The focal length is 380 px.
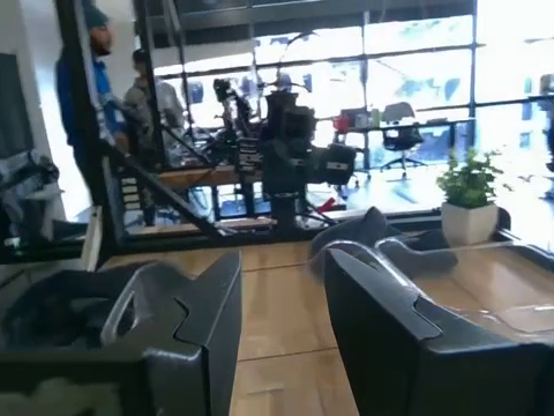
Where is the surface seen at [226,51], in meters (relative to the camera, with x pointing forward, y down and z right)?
(3.980, -1.671, -0.541)

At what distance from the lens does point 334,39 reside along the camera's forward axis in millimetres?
4069

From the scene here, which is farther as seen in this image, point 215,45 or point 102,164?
point 215,45

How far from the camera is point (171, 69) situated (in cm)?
324.5

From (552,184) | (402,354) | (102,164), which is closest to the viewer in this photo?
(402,354)

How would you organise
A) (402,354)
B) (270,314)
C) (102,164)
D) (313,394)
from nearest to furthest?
(402,354) → (313,394) → (270,314) → (102,164)

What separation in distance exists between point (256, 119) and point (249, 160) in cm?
8.4

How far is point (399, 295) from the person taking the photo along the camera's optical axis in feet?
0.254

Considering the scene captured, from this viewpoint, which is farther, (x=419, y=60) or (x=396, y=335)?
(x=419, y=60)

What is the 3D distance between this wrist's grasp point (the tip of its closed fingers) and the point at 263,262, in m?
0.560

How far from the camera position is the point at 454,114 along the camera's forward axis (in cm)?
411.7

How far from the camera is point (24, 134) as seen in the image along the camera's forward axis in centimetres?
298.7

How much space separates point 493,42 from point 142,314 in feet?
14.971

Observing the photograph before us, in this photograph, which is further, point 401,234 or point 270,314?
point 401,234

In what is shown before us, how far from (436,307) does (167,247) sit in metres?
0.729

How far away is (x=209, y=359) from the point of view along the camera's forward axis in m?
0.059

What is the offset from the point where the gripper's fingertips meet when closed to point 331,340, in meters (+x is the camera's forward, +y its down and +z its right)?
(0.322, 0.132, 0.058)

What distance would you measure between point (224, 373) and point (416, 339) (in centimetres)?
3.7

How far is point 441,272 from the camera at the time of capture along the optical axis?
1.905 ft

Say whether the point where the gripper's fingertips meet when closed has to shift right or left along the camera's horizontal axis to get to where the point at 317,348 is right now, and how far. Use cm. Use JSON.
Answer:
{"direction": "right", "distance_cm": 4.1}

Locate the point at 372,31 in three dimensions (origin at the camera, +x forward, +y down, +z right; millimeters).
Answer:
(4015, -1859, 998)

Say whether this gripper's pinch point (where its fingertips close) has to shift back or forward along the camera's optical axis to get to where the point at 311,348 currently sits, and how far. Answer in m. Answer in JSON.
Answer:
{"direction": "forward", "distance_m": 0.310}

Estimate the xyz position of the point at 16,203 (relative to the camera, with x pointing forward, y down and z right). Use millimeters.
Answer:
(689, -8, -501)

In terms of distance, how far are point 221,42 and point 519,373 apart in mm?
4422

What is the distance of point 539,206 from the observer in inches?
138.85

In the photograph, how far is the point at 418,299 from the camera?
0.248 ft

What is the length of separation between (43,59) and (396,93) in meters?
3.454
